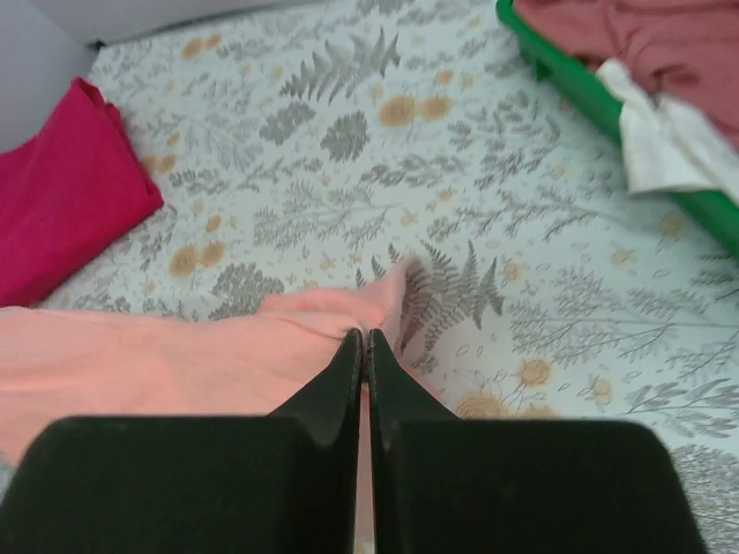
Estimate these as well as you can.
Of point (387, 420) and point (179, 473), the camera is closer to point (179, 473).
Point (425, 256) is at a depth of 0.397 meters.
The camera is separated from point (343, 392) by 0.091 meters.
